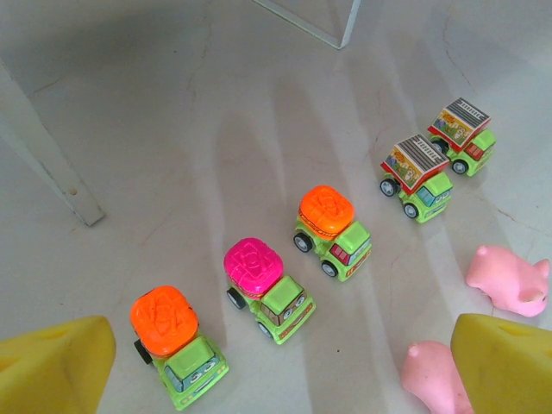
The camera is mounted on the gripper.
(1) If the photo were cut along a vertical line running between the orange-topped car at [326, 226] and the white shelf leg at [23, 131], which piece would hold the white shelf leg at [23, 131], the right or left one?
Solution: Left
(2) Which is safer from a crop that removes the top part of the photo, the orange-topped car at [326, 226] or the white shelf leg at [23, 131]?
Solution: The orange-topped car
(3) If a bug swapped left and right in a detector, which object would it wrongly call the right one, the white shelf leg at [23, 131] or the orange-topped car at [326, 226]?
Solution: The white shelf leg
